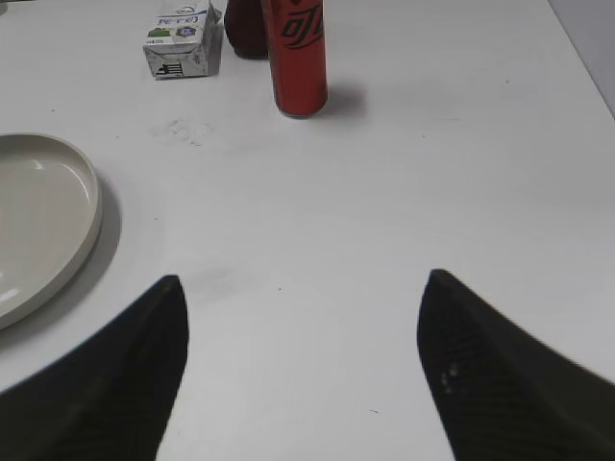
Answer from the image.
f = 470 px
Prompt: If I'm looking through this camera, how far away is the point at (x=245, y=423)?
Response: 12.4 inches, roughly.

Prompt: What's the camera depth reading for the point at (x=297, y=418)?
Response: It's 12.4 inches away.

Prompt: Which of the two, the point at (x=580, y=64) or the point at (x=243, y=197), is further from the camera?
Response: The point at (x=580, y=64) is further.

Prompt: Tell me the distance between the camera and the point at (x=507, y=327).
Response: It's roughly 3.6 inches from the lens.

